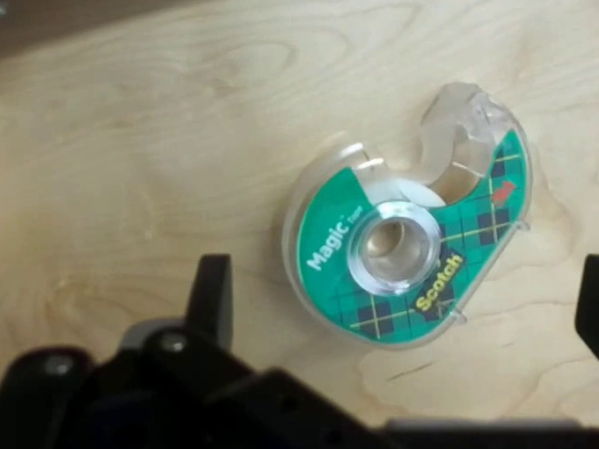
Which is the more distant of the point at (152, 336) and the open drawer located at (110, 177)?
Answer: My answer is the open drawer located at (110, 177).
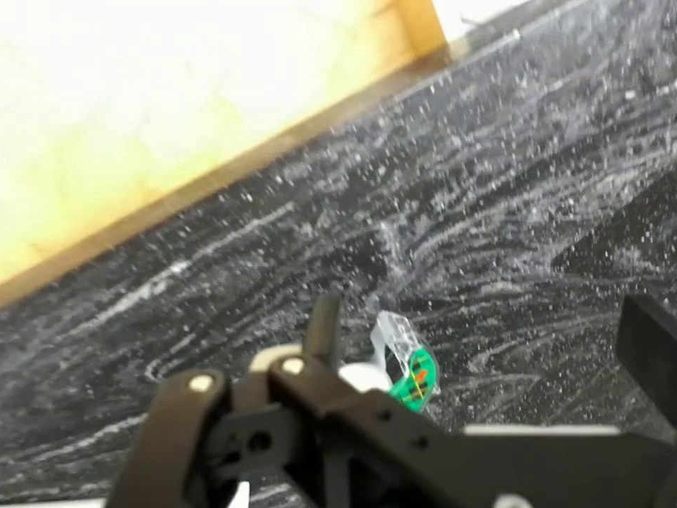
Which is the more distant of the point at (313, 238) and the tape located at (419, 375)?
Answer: My answer is the tape located at (419, 375).
